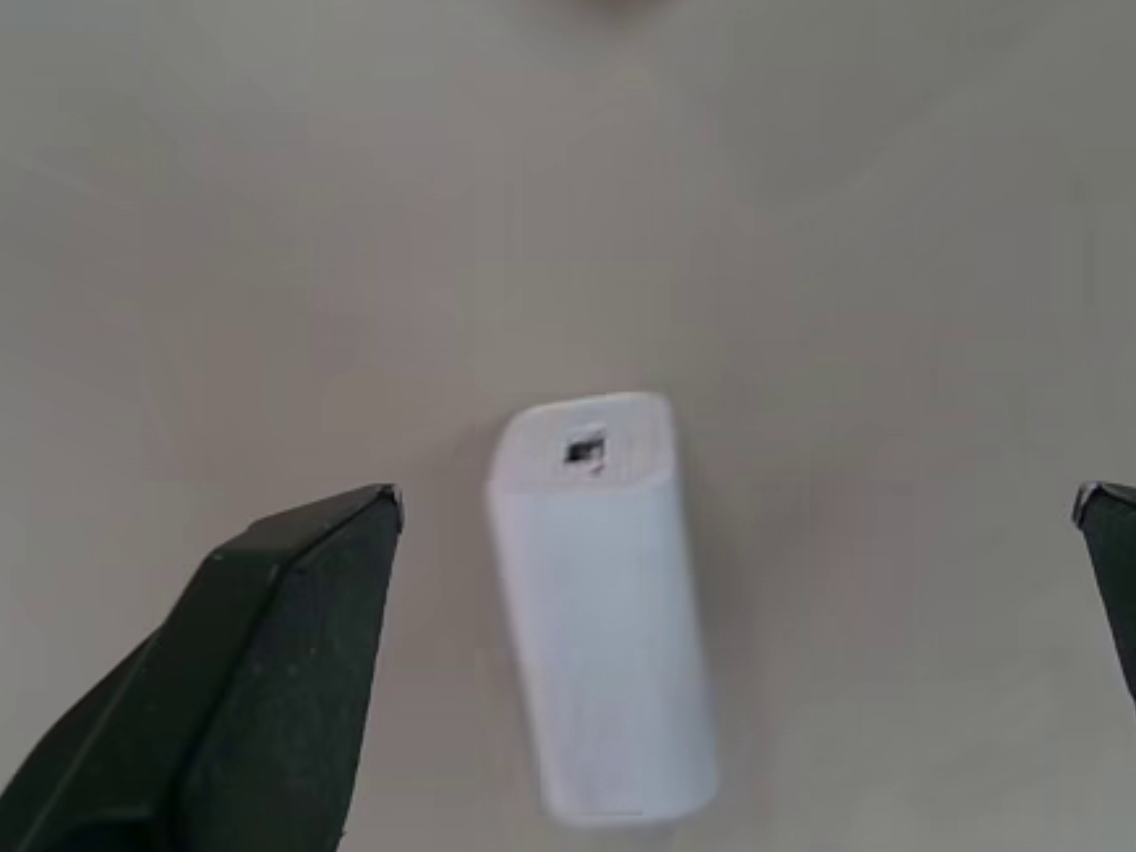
[request] I need the width of the white charger @ <581, 492>.
A) 41 millimetres B) 21 millimetres
[reply] B)
[request] What is the distance between the camera and the white charger @ <581, 492>?
A) 172 millimetres B) 111 millimetres C) 72 millimetres D) 47 millimetres
[reply] B)
[request] I'm curious how long the white charger @ <581, 492> is.
A) 52 millimetres B) 108 millimetres C) 462 millimetres D) 223 millimetres
[reply] A)
